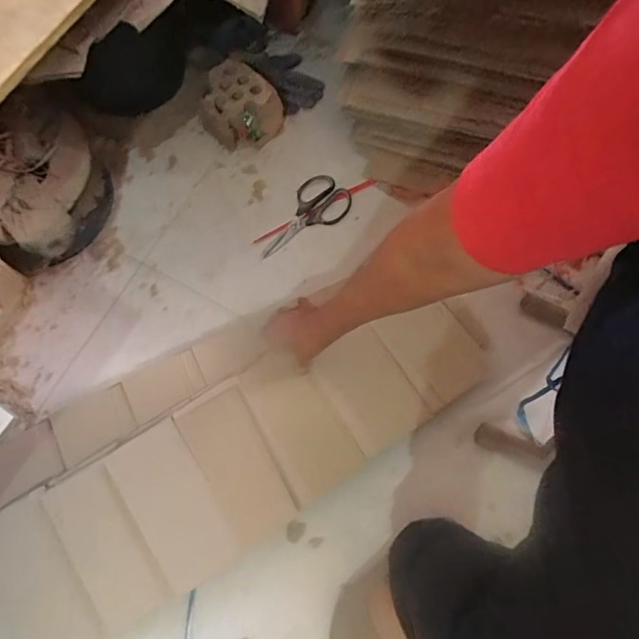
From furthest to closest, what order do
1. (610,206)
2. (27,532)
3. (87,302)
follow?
(87,302), (27,532), (610,206)

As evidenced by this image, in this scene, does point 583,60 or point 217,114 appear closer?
point 583,60

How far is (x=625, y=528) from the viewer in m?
0.320

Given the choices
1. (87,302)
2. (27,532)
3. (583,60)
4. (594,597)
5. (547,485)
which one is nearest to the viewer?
(583,60)

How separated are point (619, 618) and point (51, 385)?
0.696 m

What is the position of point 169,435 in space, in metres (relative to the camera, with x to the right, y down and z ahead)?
(-0.204, 0.156, 0.604)

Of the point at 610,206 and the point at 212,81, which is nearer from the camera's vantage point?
the point at 610,206

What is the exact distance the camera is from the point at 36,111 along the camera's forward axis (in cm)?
63.8

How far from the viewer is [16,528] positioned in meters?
0.581

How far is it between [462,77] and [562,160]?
521 mm

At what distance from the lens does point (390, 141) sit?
793mm

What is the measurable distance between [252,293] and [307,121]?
35.4cm

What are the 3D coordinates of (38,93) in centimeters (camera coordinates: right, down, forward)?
(-40.3, -32.3, 62.5)

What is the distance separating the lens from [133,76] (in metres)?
0.701

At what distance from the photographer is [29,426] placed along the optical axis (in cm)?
64.3

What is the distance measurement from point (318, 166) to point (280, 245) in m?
0.171

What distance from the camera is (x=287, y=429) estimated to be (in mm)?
638

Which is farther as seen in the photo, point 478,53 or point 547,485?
point 478,53

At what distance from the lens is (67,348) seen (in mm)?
679

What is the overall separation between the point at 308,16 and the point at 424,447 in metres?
0.840

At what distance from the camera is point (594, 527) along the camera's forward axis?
1.072ft

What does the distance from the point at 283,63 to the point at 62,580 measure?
932 millimetres

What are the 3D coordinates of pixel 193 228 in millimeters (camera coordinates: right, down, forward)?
(-217, -155, 768)
